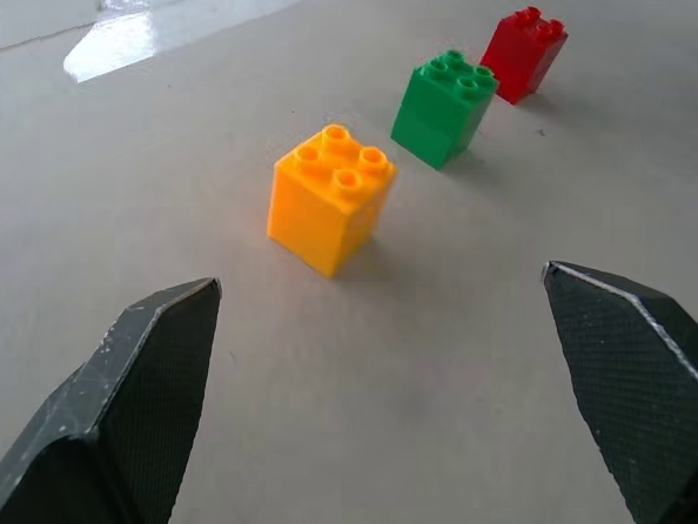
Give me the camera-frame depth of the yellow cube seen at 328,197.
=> Approximately 14.8 centimeters.
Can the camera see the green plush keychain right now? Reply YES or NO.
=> NO.
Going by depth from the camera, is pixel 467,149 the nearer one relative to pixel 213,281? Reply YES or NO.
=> NO.
